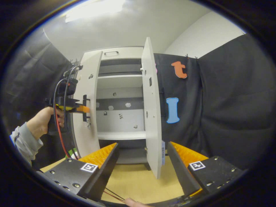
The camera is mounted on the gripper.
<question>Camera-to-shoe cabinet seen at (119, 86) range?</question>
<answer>83 cm.</answer>
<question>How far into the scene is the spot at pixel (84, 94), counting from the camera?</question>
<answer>45 cm.</answer>
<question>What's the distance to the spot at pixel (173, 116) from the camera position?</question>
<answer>92 cm.</answer>
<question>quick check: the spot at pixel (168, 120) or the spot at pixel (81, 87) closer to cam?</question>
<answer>The spot at pixel (81, 87).</answer>
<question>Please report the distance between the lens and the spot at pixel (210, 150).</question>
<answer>71 cm.</answer>
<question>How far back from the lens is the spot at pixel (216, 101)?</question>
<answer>72 cm.</answer>
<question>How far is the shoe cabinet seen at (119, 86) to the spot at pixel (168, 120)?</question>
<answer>63 cm.</answer>
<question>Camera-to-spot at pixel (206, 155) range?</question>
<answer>76 cm.</answer>
